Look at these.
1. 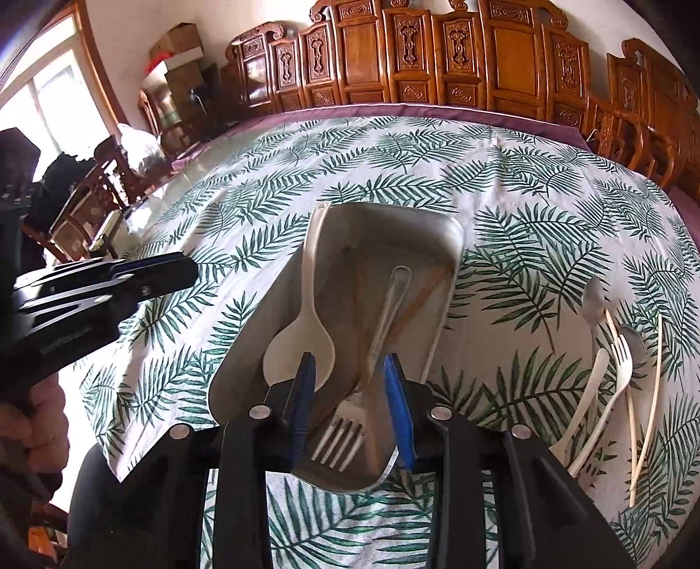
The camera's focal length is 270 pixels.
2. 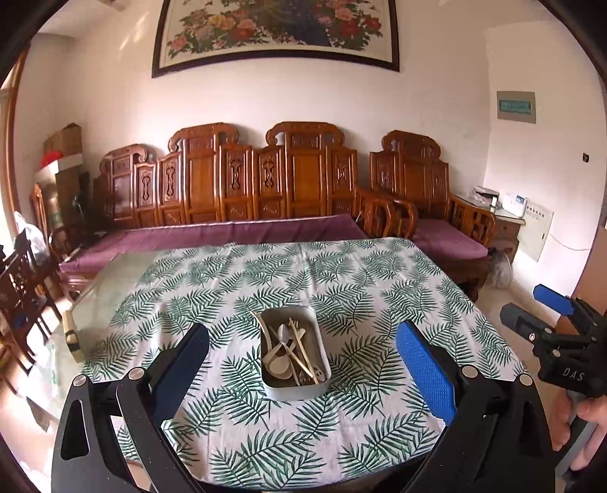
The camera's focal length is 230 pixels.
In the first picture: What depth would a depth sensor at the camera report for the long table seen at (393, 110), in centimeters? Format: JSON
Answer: {"answer_cm": 89.0}
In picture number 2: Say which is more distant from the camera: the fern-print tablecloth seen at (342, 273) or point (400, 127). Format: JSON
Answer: {"answer": "point (400, 127)"}
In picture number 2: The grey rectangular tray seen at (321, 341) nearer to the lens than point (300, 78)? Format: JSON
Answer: {"answer": true}
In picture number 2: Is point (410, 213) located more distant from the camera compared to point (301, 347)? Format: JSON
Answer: {"answer": true}
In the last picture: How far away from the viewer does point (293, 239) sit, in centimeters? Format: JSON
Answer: {"answer_cm": 124.3}
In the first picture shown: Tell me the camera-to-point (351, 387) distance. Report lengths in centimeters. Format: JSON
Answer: {"answer_cm": 19.0}
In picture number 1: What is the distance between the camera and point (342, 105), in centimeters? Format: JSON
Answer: {"answer_cm": 107.6}
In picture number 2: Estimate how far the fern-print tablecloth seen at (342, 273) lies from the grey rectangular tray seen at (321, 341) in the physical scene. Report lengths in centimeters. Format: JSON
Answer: {"answer_cm": 34.4}
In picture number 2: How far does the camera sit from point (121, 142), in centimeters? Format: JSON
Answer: {"answer_cm": 123.4}
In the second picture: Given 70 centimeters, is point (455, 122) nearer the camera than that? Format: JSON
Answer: {"answer": false}
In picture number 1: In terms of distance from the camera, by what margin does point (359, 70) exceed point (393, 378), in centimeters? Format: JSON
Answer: {"answer_cm": 85.8}
